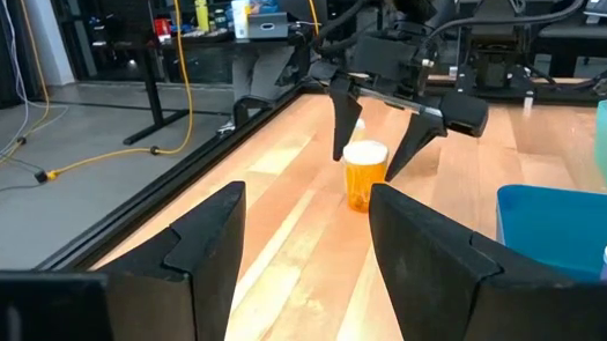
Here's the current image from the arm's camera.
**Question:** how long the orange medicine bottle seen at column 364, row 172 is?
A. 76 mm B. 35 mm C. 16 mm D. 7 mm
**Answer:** A.

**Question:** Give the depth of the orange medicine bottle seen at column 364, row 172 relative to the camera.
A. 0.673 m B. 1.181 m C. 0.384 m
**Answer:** C.

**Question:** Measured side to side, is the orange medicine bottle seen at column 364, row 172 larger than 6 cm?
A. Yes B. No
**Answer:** B.

